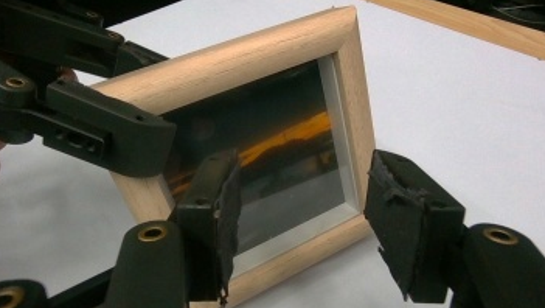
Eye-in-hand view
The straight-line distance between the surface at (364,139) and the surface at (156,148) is 106 mm.
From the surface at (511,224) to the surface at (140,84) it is 215 mm.
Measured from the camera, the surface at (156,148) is 101 mm away.
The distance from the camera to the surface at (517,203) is 209 mm.
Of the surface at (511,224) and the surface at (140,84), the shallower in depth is the surface at (140,84).
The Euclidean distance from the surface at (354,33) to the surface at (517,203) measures 155 mm.
